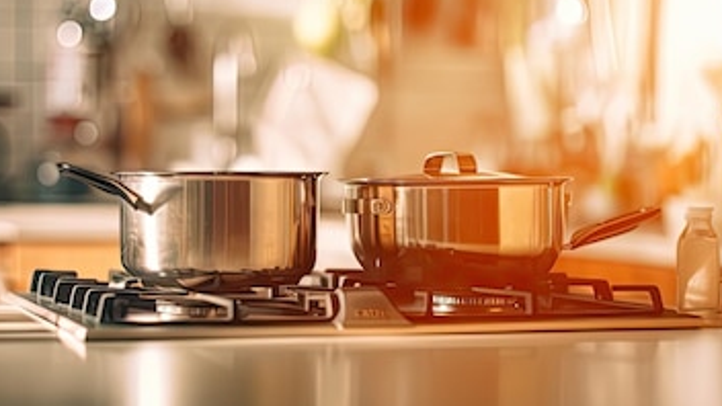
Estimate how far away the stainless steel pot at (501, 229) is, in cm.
169.9
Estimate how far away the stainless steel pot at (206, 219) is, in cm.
166.7
